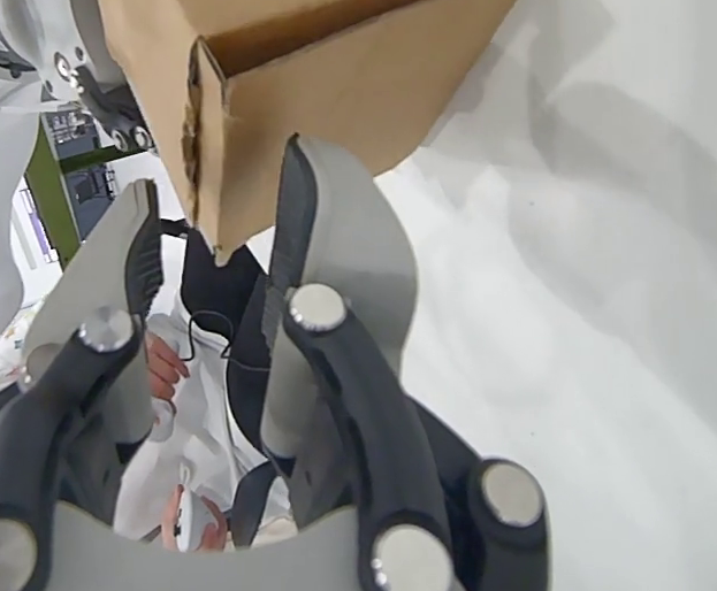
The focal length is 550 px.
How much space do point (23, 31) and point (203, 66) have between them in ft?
0.469

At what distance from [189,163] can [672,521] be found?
0.149 metres

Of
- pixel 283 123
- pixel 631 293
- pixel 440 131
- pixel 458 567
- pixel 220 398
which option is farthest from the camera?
pixel 220 398

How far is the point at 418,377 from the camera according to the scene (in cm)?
26.2

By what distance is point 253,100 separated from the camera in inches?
3.83

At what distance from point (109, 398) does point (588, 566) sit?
18.1cm

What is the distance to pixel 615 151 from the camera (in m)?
0.124

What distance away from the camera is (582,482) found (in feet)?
0.620

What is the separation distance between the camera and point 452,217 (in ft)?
0.609

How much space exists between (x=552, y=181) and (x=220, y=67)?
89 mm

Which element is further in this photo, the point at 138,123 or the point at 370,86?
the point at 138,123

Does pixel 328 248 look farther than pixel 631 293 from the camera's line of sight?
No

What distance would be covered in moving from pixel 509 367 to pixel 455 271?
0.034m

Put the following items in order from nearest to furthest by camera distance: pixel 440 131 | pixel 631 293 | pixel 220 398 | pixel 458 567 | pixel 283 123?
pixel 458 567
pixel 283 123
pixel 631 293
pixel 440 131
pixel 220 398

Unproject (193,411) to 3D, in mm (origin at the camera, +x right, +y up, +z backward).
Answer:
(-253, -176, -853)

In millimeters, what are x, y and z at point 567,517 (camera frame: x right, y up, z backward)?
(65, -69, -205)

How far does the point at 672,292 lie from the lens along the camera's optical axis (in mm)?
129

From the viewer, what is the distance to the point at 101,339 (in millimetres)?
78

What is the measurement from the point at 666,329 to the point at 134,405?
0.113 m

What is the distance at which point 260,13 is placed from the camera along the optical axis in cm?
8.8

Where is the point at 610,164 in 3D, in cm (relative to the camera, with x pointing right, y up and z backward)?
(5.3, 2.8, -12.6)

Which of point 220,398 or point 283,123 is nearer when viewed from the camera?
point 283,123

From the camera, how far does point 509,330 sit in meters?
0.188
